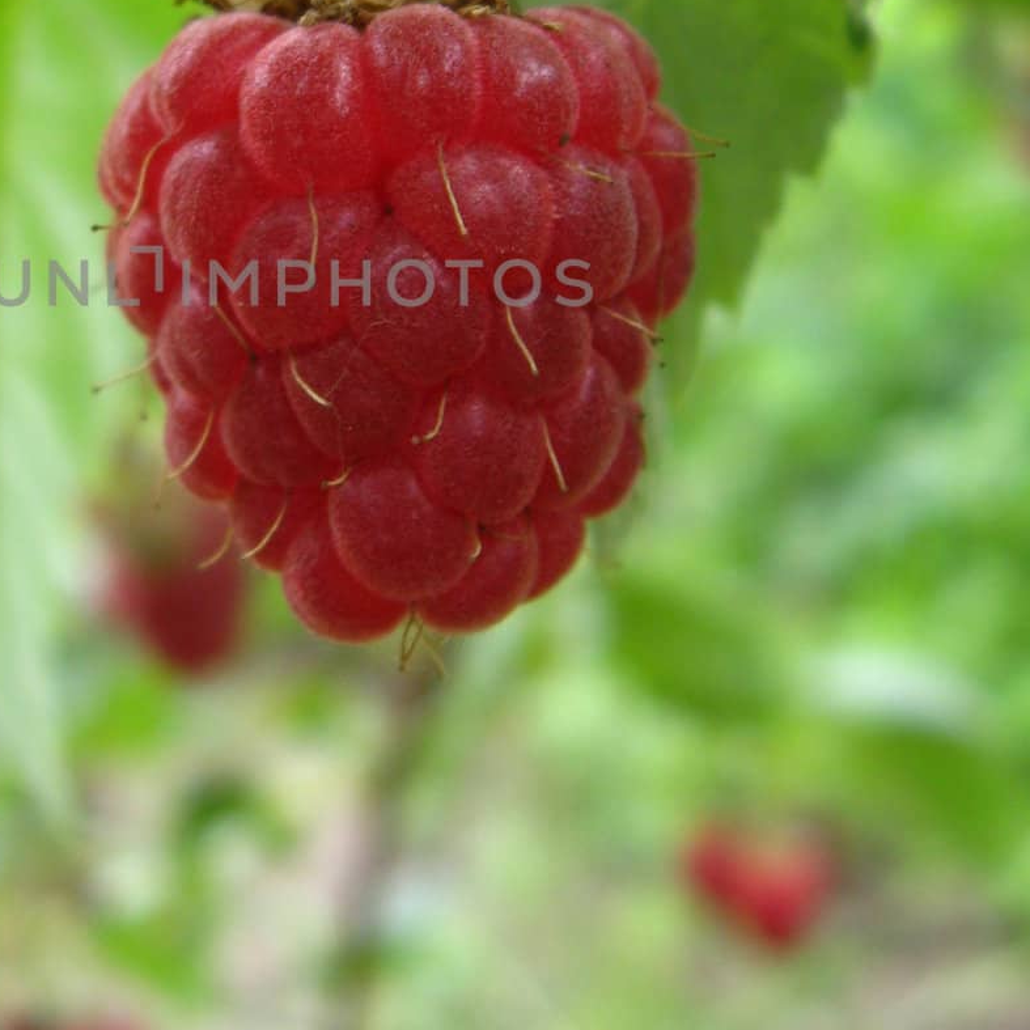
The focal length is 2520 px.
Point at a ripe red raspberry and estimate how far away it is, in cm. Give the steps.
Pixel: (402, 292)
Edges: (384, 15), (433, 624)
Size in pixels = sqrt((433 - 384)**2 + (624 - 15)**2) = 611 px
Physical size ~ 2.2 cm
Distance from the camera = focal length * physical size / size in pixels = 2520 * 2.2 / 611 = 9.1 cm
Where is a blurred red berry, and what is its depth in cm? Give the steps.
Pixel: (177, 580)
Edges: (147, 501), (208, 669)
Size in pixels = sqrt((208 - 147)**2 + (669 - 501)**2) = 179 px
Physical size ~ 1.6 cm
Distance from the camera = focal length * physical size / size in pixels = 2520 * 1.6 / 179 = 22.5 cm
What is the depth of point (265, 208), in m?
0.093
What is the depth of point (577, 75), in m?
0.093
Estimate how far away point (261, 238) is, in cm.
9.2
